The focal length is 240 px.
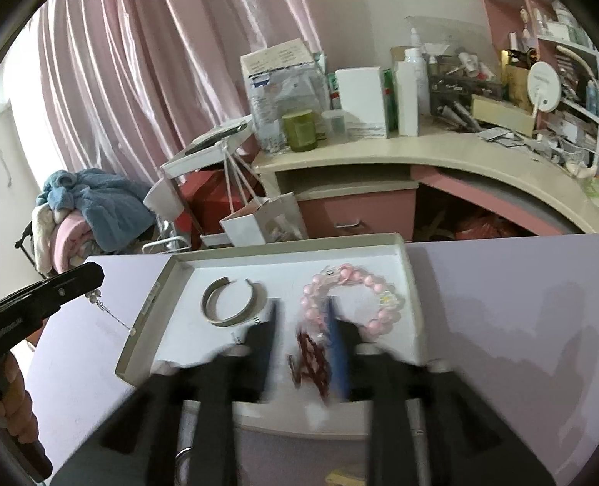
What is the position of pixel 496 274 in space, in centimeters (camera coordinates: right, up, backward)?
(20.9, -3.3, -18.7)

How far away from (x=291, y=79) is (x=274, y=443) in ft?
2.163

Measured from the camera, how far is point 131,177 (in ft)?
3.280

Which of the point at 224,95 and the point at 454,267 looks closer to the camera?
the point at 454,267

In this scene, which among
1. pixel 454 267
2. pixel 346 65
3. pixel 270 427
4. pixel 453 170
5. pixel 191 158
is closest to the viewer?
pixel 270 427

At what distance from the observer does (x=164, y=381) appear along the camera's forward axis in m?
0.060

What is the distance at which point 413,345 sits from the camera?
0.168 metres

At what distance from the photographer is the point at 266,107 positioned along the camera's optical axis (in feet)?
1.609

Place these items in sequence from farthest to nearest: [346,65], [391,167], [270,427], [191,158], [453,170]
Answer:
[346,65] > [391,167] > [191,158] > [453,170] > [270,427]

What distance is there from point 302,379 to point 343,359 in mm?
116

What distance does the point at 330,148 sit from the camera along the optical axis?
0.538 metres

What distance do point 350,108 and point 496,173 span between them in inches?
14.58

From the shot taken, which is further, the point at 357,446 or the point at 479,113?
the point at 479,113

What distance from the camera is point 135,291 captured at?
31.0cm

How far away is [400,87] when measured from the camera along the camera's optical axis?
17.44 inches

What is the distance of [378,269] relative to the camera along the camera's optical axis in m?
0.233

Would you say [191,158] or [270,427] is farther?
[191,158]

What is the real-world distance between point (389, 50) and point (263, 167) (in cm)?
65.5

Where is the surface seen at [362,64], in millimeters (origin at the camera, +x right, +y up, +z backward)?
(224, 642, -653)

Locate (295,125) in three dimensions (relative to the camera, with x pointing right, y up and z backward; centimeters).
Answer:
(-1.0, 27.4, -50.7)

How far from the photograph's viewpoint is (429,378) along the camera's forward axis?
60 mm

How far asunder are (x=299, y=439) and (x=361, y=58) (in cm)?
97.6

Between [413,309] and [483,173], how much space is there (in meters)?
0.393
